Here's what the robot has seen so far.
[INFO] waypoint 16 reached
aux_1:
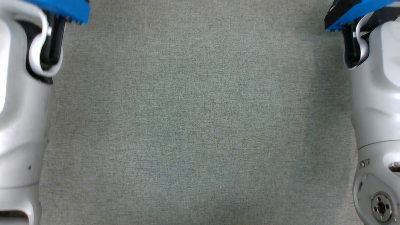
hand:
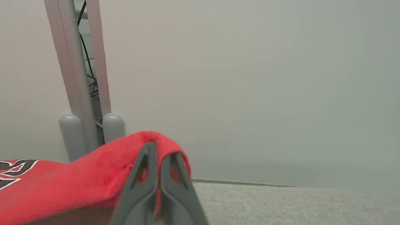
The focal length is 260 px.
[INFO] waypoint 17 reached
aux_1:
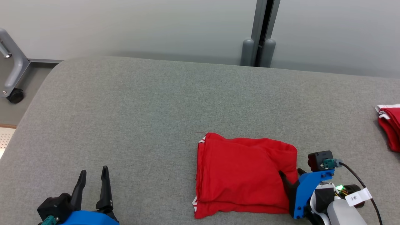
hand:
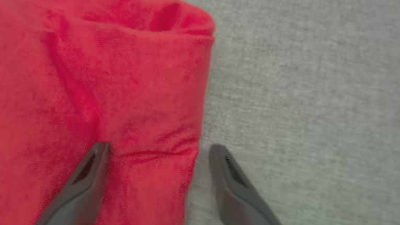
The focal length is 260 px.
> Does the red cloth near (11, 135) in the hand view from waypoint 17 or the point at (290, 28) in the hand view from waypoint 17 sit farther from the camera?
the point at (290, 28) in the hand view from waypoint 17
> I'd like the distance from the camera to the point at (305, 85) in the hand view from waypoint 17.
0.110 meters
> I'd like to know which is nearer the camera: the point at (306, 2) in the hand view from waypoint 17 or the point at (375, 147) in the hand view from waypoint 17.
the point at (375, 147) in the hand view from waypoint 17
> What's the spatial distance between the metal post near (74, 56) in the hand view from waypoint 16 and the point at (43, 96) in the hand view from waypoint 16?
0.092 meters
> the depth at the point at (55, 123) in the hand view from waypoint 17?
0.092 meters
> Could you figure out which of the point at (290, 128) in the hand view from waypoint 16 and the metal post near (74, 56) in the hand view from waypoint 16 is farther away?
the point at (290, 128) in the hand view from waypoint 16
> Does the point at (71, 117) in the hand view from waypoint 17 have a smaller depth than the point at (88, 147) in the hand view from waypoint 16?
yes
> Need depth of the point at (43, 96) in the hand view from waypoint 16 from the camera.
0.391 meters
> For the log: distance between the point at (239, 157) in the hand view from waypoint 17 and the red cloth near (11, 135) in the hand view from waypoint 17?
0.088 meters
